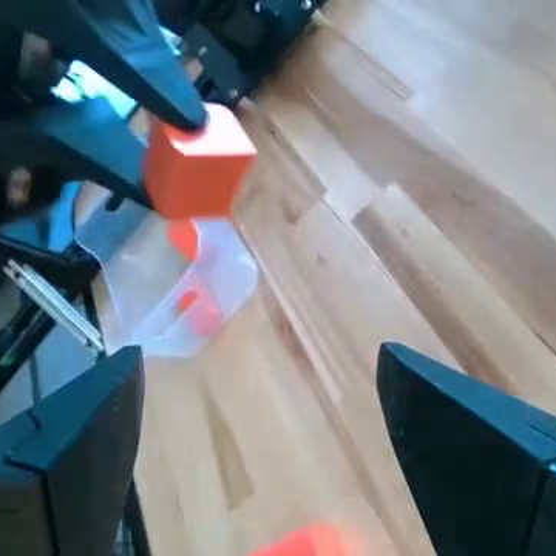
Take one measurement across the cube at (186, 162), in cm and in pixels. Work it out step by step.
Real size ≈ 4.1 cm
Endpoints: (144, 162), (252, 162)
Size in the image = 252 − 144 = 108 px
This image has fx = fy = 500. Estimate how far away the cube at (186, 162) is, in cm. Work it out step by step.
Depth = focal length × real size / size in the image = 500 × 4.1 / 108 = 19.0 cm
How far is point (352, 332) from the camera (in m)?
0.369
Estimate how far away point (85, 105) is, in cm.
22.5
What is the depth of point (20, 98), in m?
0.210
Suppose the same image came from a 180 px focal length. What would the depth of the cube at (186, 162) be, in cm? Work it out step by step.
Depth = focal length × real size / size in the image = 180 × 4.1 / 108 = 6.8 cm
